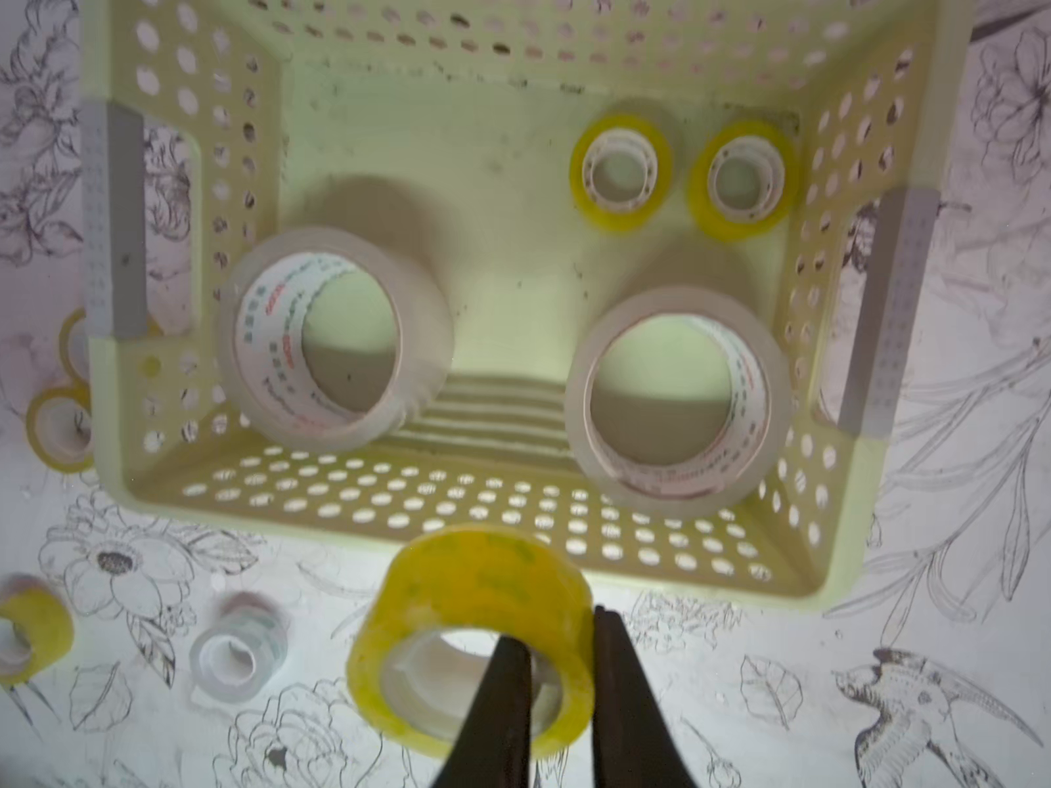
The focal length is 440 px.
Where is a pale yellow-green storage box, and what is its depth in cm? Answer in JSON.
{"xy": [396, 121], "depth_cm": 22.9}
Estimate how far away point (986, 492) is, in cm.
23.9
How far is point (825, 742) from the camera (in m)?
0.263
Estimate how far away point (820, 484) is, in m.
0.175
